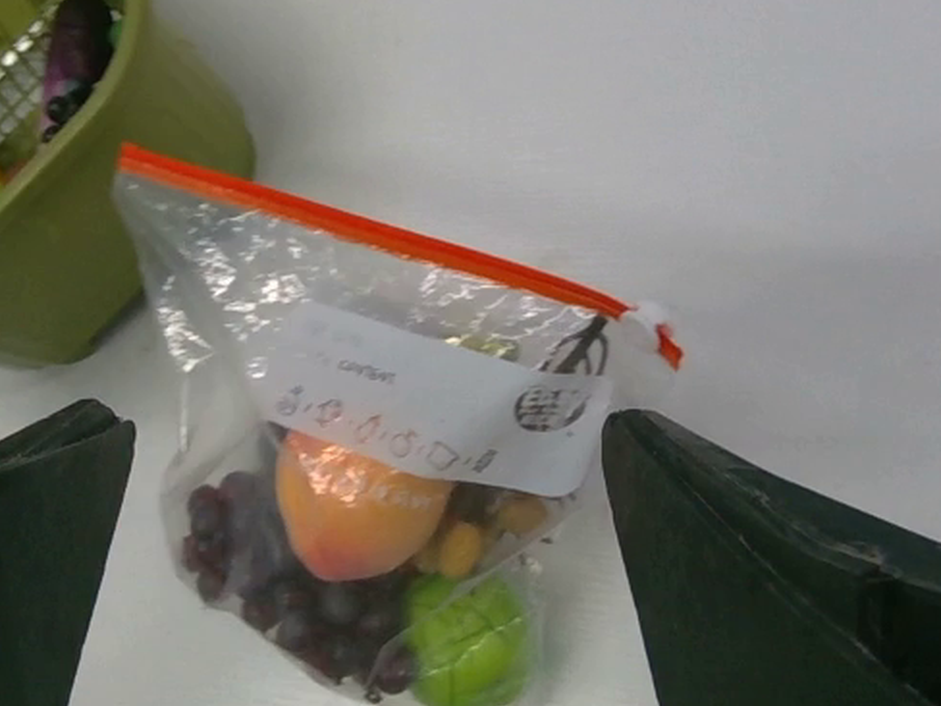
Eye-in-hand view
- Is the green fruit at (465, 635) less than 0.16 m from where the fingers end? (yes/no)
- no
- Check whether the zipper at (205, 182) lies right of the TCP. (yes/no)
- no
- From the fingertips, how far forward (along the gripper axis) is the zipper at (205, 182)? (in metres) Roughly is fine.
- 0.19 m
